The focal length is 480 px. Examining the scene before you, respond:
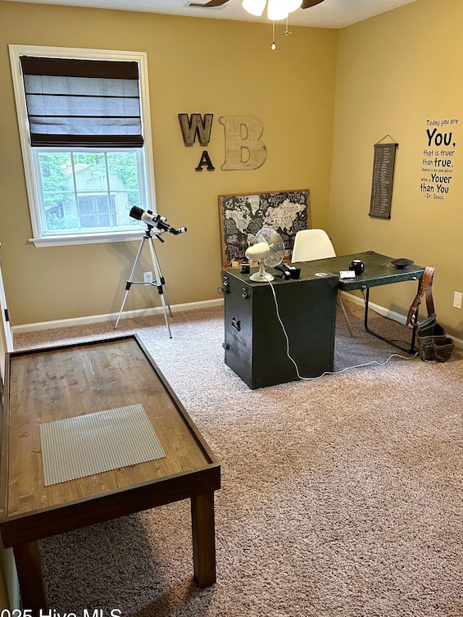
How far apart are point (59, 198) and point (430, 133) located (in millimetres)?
3099

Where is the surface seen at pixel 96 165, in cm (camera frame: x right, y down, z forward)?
(-117, -124, 411)

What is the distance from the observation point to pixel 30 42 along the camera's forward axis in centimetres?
361

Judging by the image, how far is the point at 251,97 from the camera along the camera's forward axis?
440 cm

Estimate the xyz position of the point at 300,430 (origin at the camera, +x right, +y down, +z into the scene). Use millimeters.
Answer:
(389, 689, 2700)

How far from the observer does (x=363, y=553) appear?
189 centimetres

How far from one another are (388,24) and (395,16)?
89mm

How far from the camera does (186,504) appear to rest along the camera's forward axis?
2.16 meters

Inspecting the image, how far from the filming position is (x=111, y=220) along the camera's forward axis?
14.1ft

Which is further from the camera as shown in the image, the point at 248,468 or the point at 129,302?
the point at 129,302

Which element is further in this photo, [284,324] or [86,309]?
[86,309]

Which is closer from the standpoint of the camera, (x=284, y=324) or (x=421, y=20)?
(x=284, y=324)

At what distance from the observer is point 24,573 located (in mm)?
1449

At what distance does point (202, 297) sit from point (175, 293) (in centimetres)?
29

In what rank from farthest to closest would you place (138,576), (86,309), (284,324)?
(86,309), (284,324), (138,576)

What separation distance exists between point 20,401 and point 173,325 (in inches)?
93.3

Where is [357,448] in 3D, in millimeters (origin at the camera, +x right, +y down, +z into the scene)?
(669, 742, 2531)

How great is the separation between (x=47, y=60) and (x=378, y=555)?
3.96 metres

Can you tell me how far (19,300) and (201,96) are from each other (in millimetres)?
2400

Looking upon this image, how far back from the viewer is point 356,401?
2.99 metres

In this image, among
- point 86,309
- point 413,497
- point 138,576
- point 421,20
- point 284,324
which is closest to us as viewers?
point 138,576

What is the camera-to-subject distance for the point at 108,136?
4.00m

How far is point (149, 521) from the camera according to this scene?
206 centimetres
